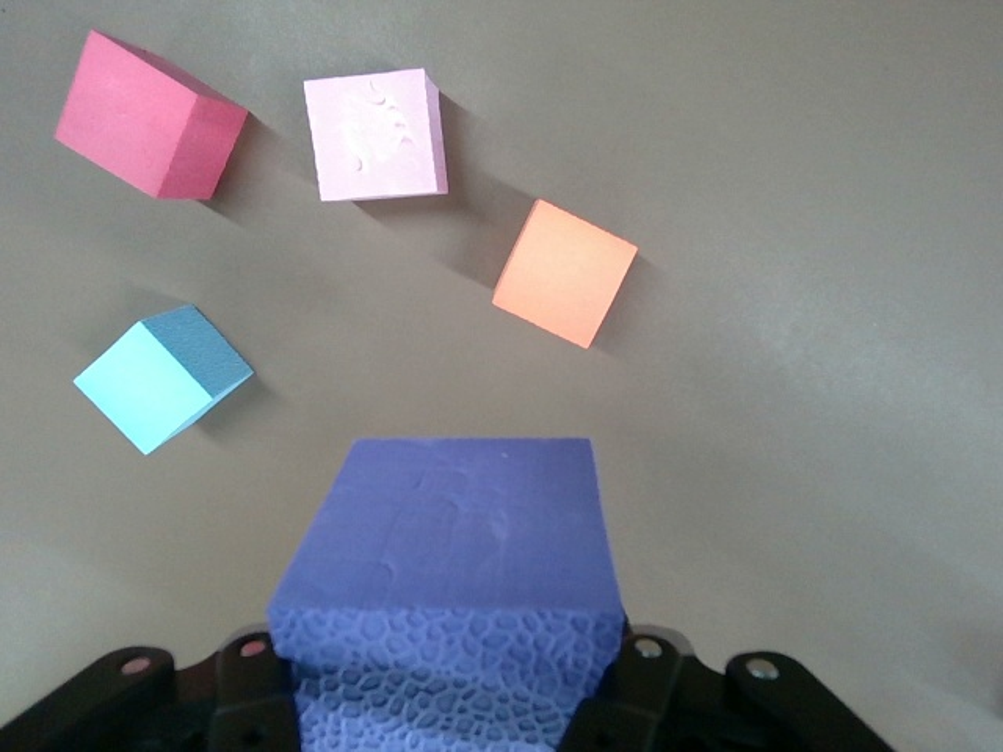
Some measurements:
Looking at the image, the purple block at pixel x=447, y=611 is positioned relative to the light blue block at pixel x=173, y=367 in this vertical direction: down.
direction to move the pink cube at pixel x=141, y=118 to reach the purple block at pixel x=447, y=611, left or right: right
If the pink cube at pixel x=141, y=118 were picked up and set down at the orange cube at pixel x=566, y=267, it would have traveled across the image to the right.
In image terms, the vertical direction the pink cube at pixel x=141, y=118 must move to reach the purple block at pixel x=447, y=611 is down.
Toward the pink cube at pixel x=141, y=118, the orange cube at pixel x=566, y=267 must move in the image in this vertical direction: up.
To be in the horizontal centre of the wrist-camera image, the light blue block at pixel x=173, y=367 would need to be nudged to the right.
